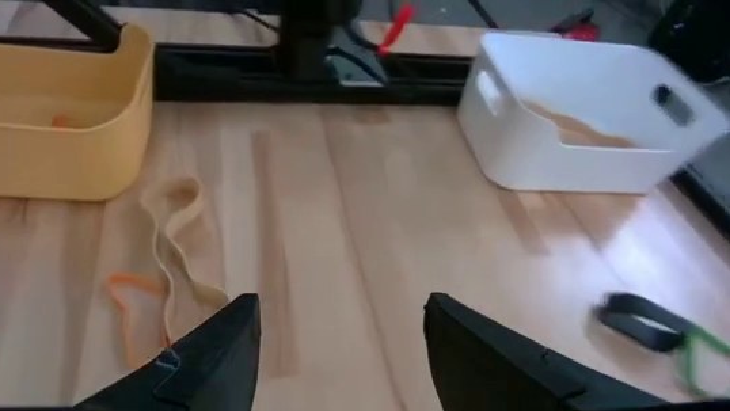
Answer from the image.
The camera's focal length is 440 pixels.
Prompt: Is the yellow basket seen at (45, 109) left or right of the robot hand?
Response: left

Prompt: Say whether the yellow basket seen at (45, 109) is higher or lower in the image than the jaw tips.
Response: higher

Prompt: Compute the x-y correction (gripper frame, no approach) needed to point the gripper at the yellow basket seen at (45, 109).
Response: 9.6 in to the left and 1.2 in up

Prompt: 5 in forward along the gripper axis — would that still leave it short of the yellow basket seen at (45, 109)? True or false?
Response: true

